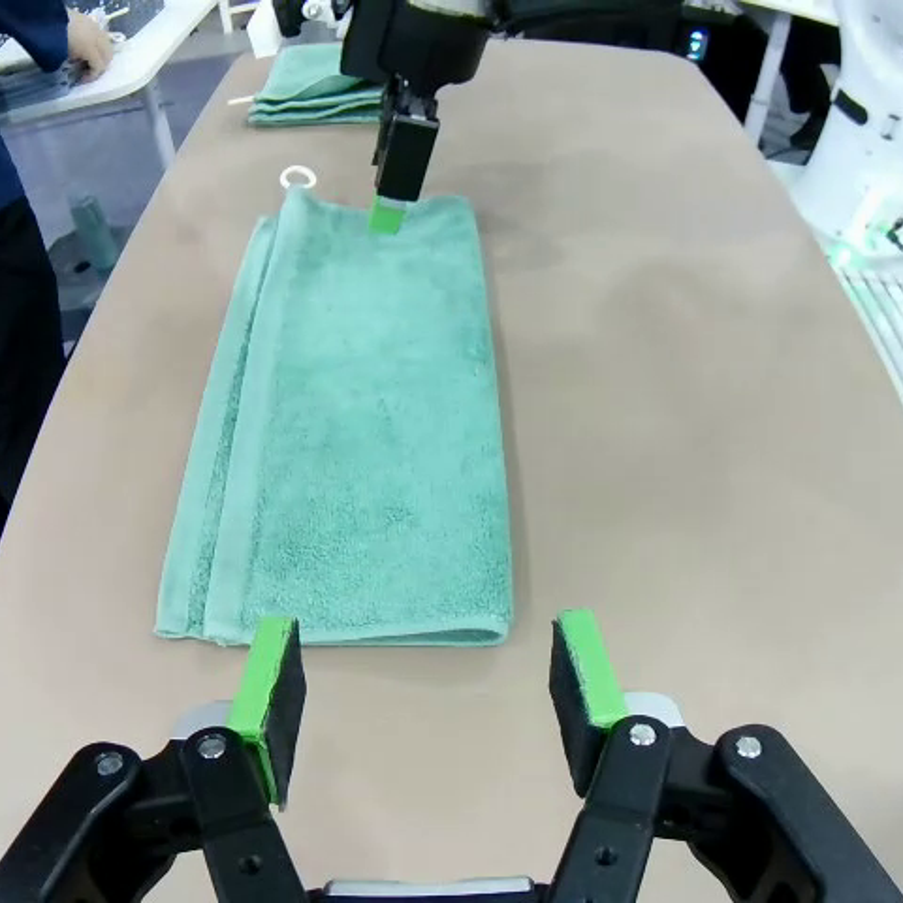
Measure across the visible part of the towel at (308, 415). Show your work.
Real size: about 18.3 cm
Edges: (199, 414), (498, 419)
Size in the image = sqrt((498 - 199)^2 + (419 - 414)^2) = 299 px
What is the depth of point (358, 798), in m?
0.28
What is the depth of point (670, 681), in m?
0.31
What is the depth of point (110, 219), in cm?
206.5
